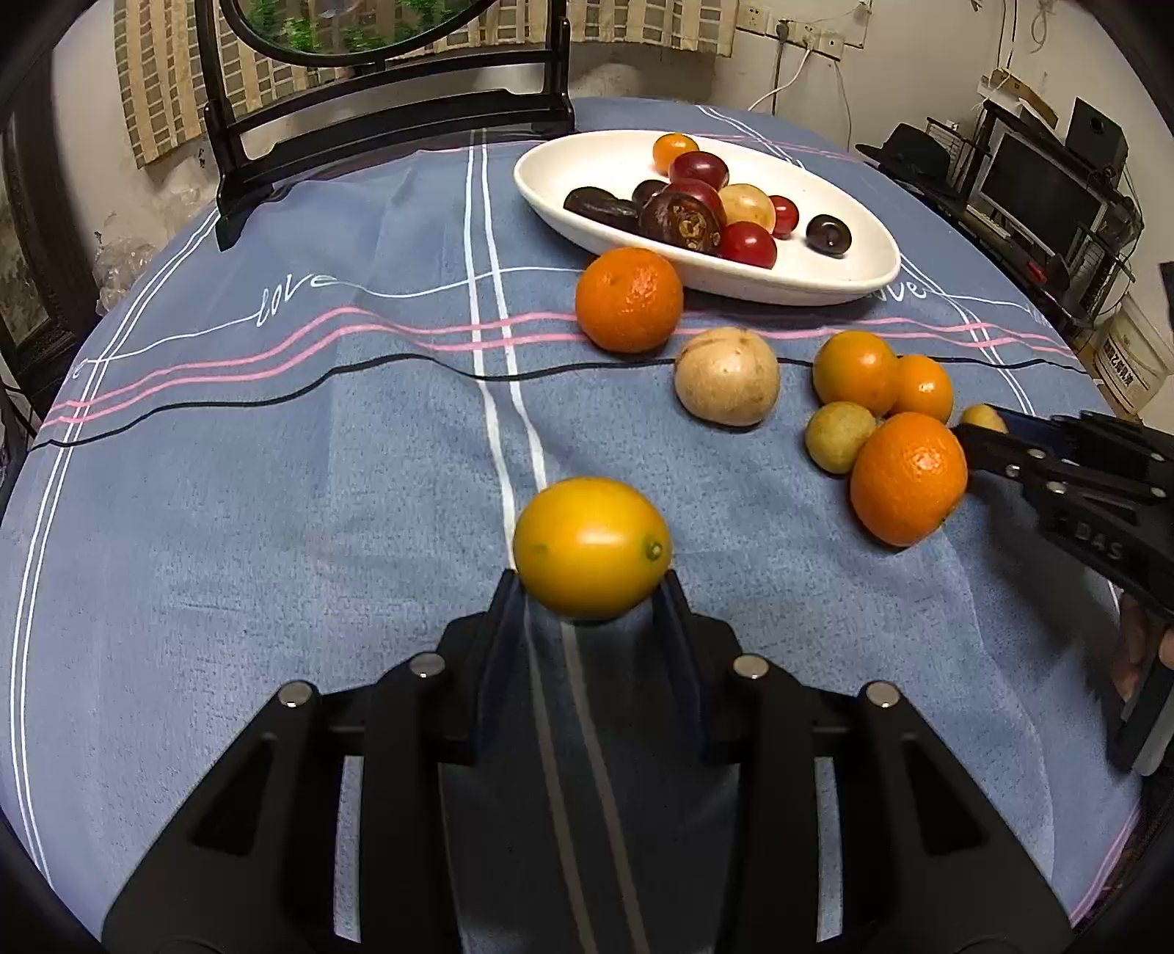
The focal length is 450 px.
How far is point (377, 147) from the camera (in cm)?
32.7
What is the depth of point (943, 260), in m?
0.268
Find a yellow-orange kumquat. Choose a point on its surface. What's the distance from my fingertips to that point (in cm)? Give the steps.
Where the fingertips would meet: pixel (585, 582), depth ≈ 13.1 cm
Yellow-orange kumquat: pixel (591, 545), depth ≈ 9.9 cm
Forward = object depth − fingertip depth = 9.9 − 13.1 = -3.2 cm
Right of the fingertips ≈ 0.1 cm
Down from the fingertips ≈ -1.7 cm
Straight-line distance = √(forward² + right² + down²) = √((-3.2)² + 0.1² + (-1.7)²) = 3.6 cm
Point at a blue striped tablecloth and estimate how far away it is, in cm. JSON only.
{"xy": [294, 456], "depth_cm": 14.9}
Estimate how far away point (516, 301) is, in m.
0.199
